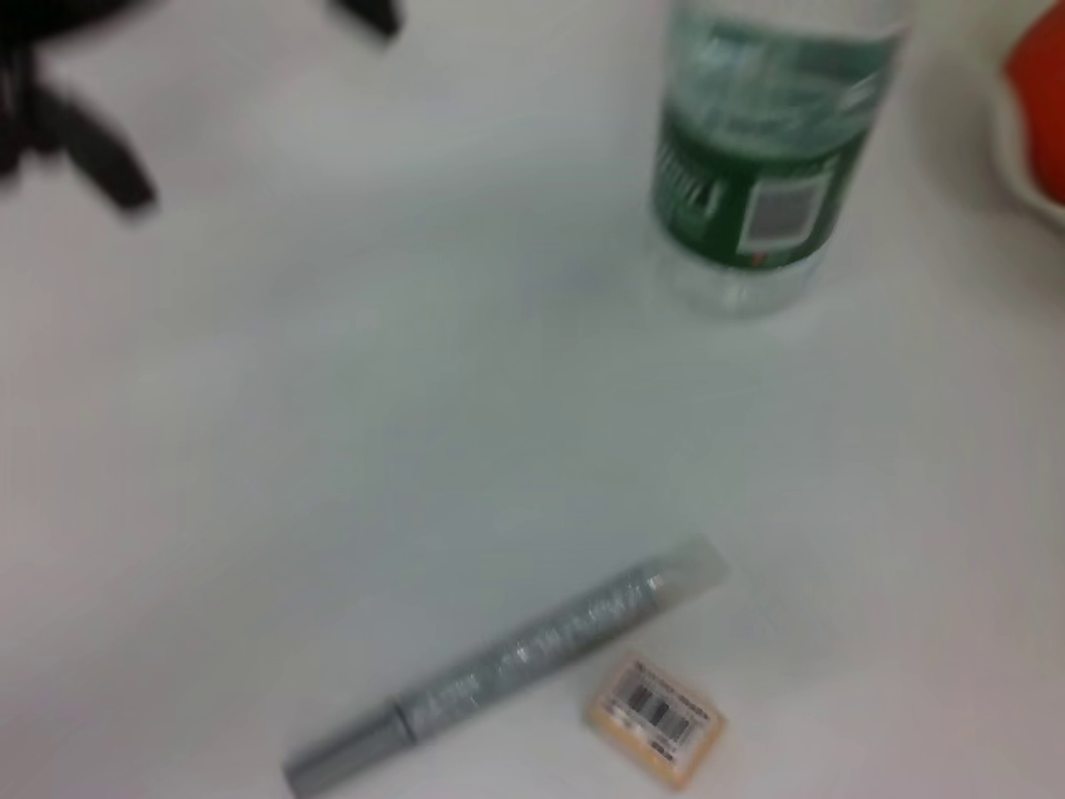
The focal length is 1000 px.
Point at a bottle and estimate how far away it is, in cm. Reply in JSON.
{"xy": [777, 82], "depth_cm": 24.6}
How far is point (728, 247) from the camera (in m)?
0.295
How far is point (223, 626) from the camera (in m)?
0.283
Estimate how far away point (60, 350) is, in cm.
32.8
